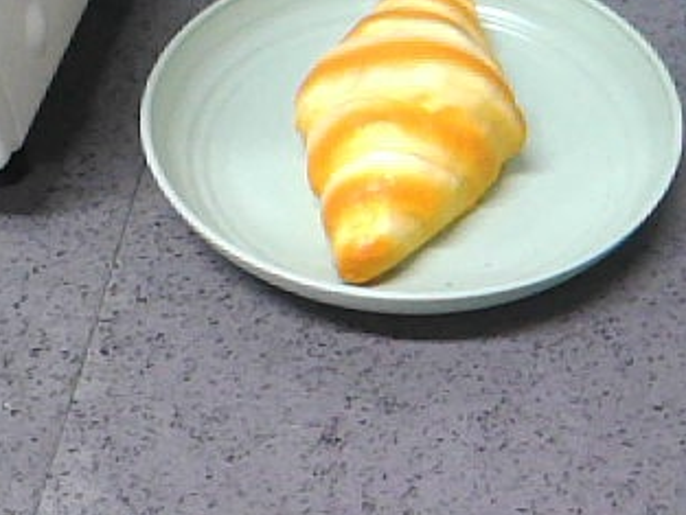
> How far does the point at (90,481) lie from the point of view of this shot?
Approximately 324 millimeters
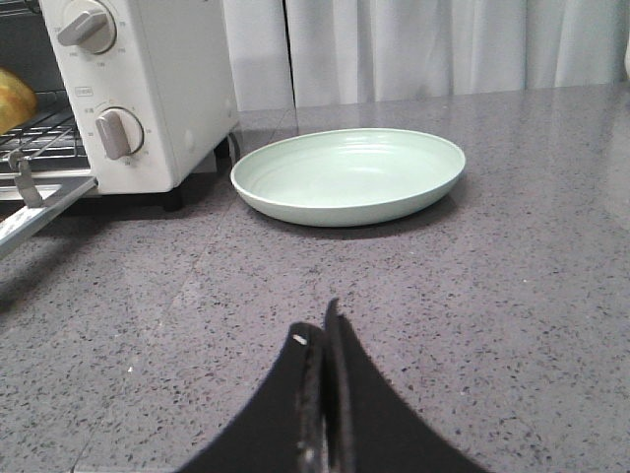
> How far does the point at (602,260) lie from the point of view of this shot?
Approximately 292 millimeters
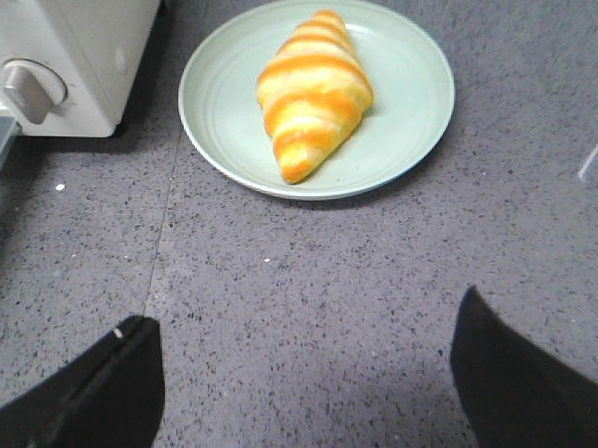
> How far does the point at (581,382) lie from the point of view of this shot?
Approximately 81 millimeters
